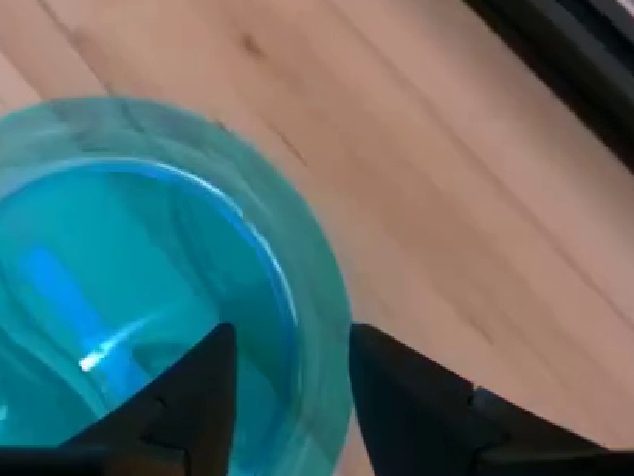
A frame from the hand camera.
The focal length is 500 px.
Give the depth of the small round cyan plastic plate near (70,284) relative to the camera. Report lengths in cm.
About 15.4 cm
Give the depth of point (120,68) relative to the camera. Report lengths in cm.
About 16.7 cm
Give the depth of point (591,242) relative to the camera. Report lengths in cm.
About 17.0 cm
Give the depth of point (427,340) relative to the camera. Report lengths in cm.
About 16.1 cm
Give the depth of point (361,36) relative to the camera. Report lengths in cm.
About 17.5 cm
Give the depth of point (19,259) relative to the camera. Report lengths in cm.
About 15.4 cm
